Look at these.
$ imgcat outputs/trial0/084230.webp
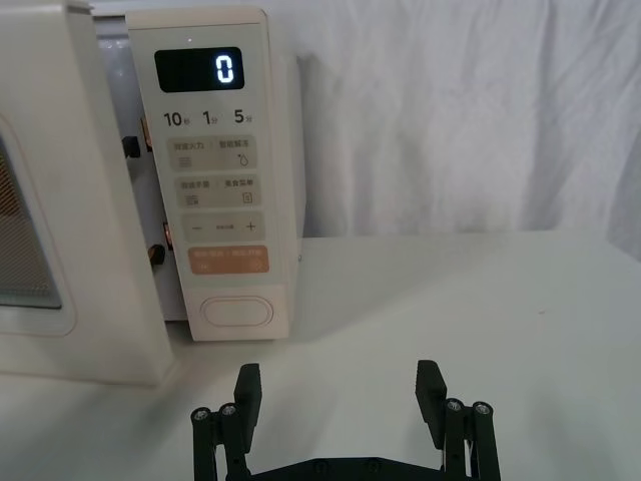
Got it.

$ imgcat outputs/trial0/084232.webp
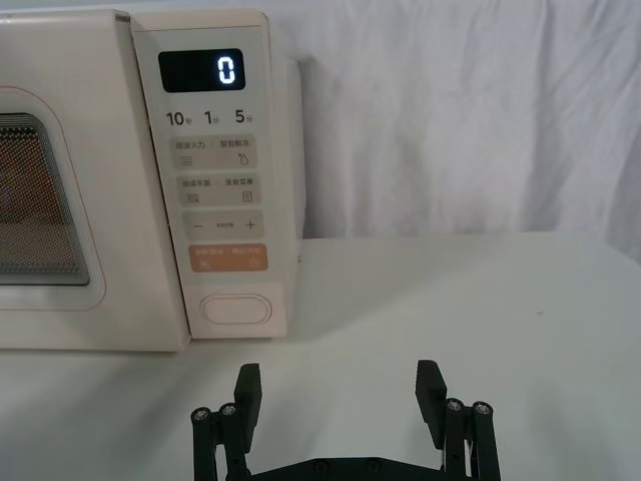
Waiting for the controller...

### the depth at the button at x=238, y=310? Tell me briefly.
Depth: 31.4 cm.

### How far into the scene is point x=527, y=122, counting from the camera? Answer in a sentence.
I'd say 54.8 cm.

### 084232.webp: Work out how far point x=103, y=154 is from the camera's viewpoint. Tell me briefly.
26.5 cm from the camera.

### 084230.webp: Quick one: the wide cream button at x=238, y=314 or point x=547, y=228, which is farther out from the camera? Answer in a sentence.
That would be point x=547, y=228.

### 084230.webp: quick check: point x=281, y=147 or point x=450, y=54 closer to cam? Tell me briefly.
Going with point x=281, y=147.

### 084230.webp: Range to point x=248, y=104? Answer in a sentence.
The camera is 24.5 cm from point x=248, y=104.

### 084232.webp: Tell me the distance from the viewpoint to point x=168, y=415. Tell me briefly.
Around 27.3 cm.

